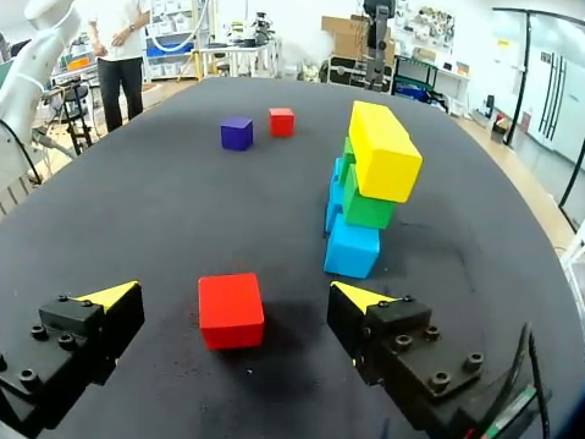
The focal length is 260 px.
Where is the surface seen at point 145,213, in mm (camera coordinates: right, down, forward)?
(-125, -3, 197)

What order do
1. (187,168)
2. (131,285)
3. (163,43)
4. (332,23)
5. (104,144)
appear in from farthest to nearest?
(163,43) > (332,23) > (104,144) > (187,168) > (131,285)

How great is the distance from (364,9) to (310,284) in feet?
8.751

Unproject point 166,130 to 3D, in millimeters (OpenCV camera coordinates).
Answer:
(-181, -130, 329)

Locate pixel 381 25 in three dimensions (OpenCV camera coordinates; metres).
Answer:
(0.910, -1.691, 1.751)

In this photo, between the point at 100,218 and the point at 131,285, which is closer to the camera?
the point at 131,285

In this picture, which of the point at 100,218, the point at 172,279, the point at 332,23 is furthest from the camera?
the point at 332,23

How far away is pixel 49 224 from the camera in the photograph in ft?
0.538

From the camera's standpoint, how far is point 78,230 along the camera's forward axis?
0.168 meters

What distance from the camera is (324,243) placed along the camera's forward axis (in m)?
0.195

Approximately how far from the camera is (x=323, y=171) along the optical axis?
27.4 cm

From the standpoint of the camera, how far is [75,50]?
6.765 feet

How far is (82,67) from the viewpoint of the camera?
182.0cm

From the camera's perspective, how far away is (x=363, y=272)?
0.550ft

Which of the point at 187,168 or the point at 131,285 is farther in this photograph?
the point at 187,168

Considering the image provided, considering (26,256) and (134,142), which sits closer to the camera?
(26,256)

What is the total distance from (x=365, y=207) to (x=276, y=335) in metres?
0.092

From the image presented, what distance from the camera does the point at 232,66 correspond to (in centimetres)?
244.8

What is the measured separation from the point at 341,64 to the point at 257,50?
187.0cm

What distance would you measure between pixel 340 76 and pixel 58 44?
11.436 feet

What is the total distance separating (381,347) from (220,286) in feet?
0.278

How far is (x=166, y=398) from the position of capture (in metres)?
0.097

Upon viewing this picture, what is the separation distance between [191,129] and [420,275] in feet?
1.108
